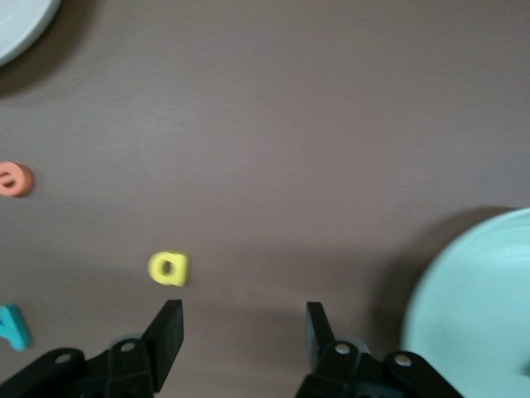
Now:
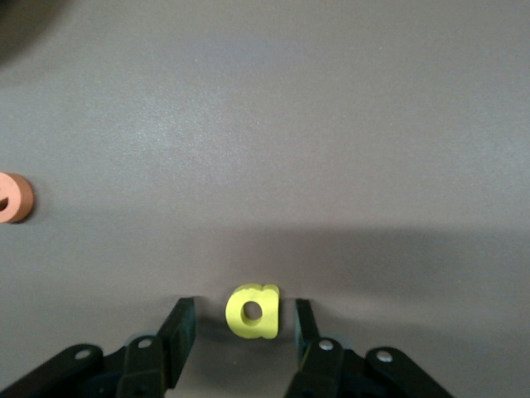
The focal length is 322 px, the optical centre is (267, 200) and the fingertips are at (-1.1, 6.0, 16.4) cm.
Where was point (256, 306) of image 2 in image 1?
[171, 265]
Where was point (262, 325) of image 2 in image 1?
[175, 277]
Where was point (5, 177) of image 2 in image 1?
[14, 165]
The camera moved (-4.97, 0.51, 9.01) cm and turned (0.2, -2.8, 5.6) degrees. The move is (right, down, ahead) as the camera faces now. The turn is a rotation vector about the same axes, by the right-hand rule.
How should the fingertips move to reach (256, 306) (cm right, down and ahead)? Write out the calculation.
In image 1: (171, 265)
Lens distortion: small
With the camera's turn undone = (171, 265) rotated by (-0.2, 2.8, -5.6) degrees = (195, 274)
Parallax in x = 195 - 256 = -61 px
Pixels from centre = 195 - 267 = -72 px
Depth = (focal length * move right - pixels from centre * move ahead) / parallax = (322 * (-4.97) - (-72) * 9.01) / (-61) = (-1600.34 - (-648.72)) / (-61) = -951.62 / (-61) = 15.6 cm
Right of the camera = (x - centre x) * depth / focal length = (256 - 267) * 15.6 / 322 = -0.5 cm
Down from the camera = (y - centre y) * depth / focal length = (306 - 200) * 15.6 / 322 = 5.1 cm
From the fingertips = (right, down, depth) - fingertips = (-0.5, 5.1, 15.6) - (-1.1, 6.0, 16.4) = (0.6, -0.9, -0.8) cm
If I closed now, would that point be between the fingertips? yes
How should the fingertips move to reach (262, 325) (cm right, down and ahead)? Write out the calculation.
In image 1: (175, 277)
Lens distortion: small
With the camera's turn undone = (175, 277) rotated by (-0.2, 2.8, -5.6) degrees = (200, 285)
Parallax in x = 200 - 262 = -62 px
Pixels from centre = 200 - 267 = -67 px
Depth = (focal length * move right - pixels from centre * move ahead) / parallax = (322 * (-4.97) - (-67) * 9.01) / (-62) = (-1600.34 - (-603.67)) / (-62) = -996.67 / (-62) = 16.1 cm
Right of the camera = (x - centre x) * depth / focal length = (262 - 267) * 16.1 / 322 = -0.2 cm
Down from the camera = (y - centre y) * depth / focal length = (325 - 200) * 16.1 / 322 = 6.3 cm
From the fingertips = (right, down, depth) - fingertips = (-0.2, 6.3, 16.1) - (-1.1, 6.0, 16.4) = (0.9, 0.3, -0.3) cm
If I closed now, would that point be between the fingertips? yes
